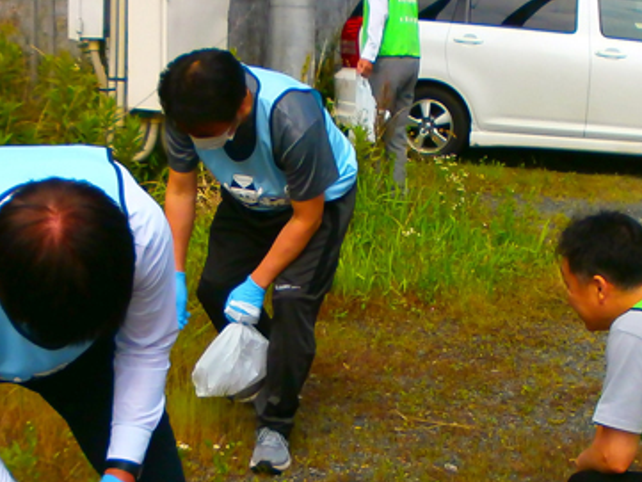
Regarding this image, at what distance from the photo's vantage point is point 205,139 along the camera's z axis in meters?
3.71

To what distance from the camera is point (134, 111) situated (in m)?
7.09

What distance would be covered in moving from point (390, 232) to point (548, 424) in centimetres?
213

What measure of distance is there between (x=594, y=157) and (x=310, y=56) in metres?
3.87

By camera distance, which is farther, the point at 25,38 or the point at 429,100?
the point at 429,100

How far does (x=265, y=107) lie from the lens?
389cm

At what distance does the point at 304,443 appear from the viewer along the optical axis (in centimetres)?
443

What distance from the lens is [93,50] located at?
281 inches

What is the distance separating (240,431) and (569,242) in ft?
5.61

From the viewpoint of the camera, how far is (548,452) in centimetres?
439

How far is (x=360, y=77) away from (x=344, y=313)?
2487mm

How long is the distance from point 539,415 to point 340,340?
43.2 inches

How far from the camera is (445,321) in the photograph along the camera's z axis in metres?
5.91

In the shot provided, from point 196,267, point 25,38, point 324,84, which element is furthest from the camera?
point 324,84

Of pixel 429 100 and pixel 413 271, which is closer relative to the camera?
pixel 413 271

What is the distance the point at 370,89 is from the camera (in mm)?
7934

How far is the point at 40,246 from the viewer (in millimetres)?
2010

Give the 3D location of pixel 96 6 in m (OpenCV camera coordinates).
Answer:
(-1.25, -1.31, 7.05)

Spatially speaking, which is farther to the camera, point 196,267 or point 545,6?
point 545,6

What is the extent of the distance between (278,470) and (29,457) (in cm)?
98

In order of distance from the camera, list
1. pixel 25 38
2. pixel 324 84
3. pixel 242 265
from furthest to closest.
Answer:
pixel 324 84 → pixel 25 38 → pixel 242 265

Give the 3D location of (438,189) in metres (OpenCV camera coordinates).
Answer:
(0.73, -0.32, 7.65)

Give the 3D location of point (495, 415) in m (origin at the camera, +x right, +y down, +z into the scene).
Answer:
(0.68, 0.68, 4.77)
